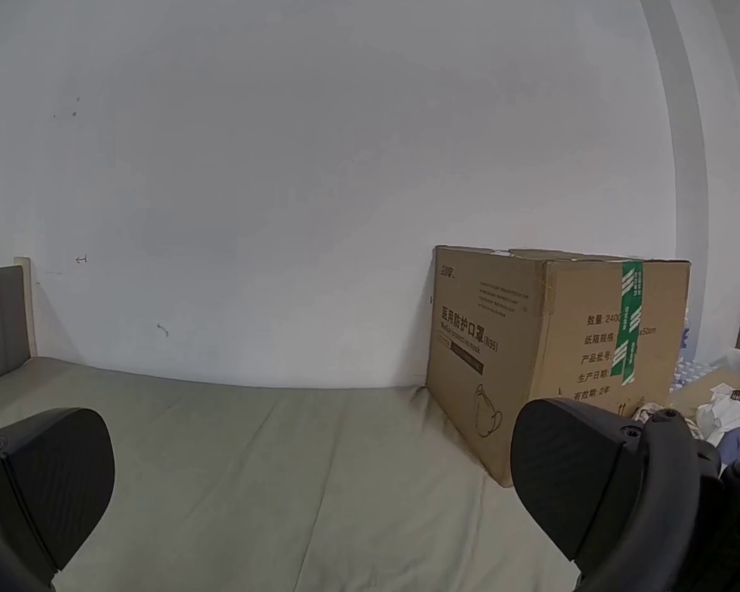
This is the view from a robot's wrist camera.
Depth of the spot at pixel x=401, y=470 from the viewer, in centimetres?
78.5 cm
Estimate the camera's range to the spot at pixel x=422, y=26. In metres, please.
1.072 m
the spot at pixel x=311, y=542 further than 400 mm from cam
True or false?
true
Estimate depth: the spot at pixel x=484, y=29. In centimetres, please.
111.4 cm
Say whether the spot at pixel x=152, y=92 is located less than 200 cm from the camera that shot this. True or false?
true
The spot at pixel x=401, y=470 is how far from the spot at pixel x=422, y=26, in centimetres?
141.7 cm
